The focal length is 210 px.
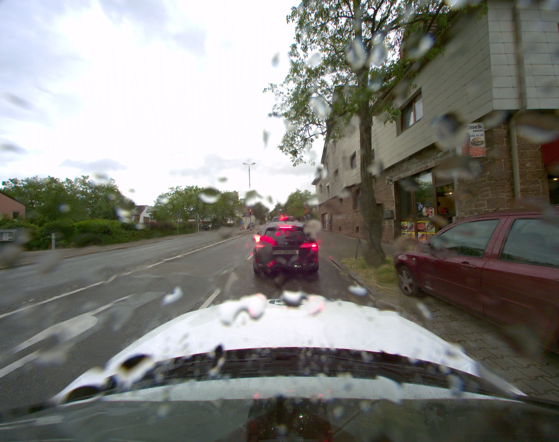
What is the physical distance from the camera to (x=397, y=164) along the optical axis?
369 inches

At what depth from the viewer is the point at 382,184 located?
10.7 meters

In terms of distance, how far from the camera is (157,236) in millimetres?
24305

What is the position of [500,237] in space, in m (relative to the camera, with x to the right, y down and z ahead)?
(2.40, 0.20, 2.31)

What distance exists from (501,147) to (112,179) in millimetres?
72772

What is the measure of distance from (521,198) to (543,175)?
2.74ft

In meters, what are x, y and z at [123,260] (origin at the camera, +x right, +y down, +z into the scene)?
(-6.80, 1.71, 8.90)

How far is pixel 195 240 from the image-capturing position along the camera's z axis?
1800 cm

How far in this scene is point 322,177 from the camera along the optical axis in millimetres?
23476

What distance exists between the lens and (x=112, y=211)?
37.6m

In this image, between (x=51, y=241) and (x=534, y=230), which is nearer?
(x=534, y=230)

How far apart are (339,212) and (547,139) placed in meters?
14.0

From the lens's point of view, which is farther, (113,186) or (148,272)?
(113,186)

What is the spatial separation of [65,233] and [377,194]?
2358cm

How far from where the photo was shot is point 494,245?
2341 mm

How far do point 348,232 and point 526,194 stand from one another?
10.9 meters

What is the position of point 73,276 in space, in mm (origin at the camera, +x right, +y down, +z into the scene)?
(-6422, 1716, 6400)

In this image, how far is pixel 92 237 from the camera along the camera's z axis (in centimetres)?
1616

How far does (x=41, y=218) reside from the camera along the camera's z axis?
3276 centimetres

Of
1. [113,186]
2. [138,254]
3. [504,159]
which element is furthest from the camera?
[113,186]

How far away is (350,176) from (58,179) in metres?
74.7

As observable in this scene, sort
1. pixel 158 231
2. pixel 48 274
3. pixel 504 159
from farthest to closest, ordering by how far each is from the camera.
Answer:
pixel 158 231 → pixel 48 274 → pixel 504 159

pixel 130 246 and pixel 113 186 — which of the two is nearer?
pixel 130 246
